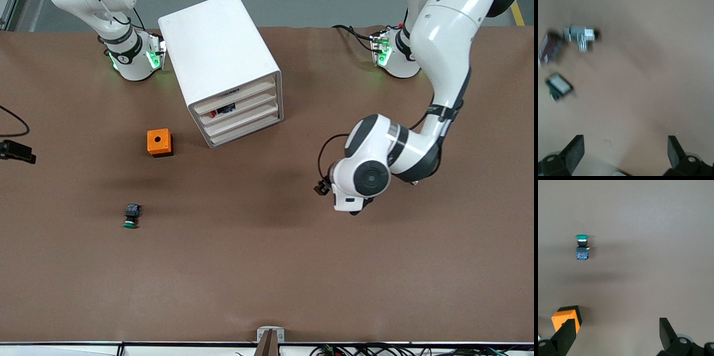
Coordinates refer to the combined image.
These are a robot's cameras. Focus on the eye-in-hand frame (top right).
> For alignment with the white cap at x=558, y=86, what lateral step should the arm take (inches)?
left 6.0 in
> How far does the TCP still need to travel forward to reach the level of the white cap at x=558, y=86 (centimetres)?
14.1 cm
